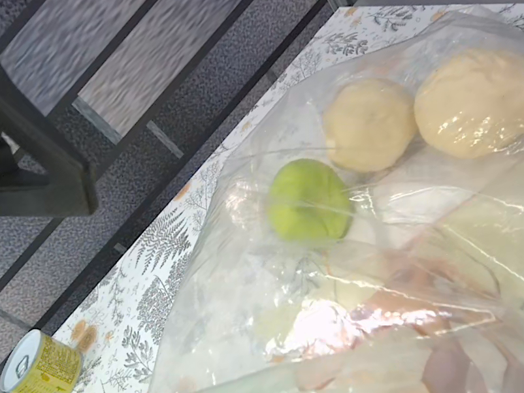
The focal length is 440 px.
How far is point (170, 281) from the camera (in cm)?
53.3
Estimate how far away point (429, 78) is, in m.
0.330
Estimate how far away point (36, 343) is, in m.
0.527
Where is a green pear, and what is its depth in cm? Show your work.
Position in the image: (310, 205)
Edges: (309, 158), (309, 240)
Size in the image = 240 - 158 = 82 px
Actual size ≈ 7.0 cm
Depth = focal length * actual size / size in the image = 440 * 7.0 / 82 = 37.6 cm
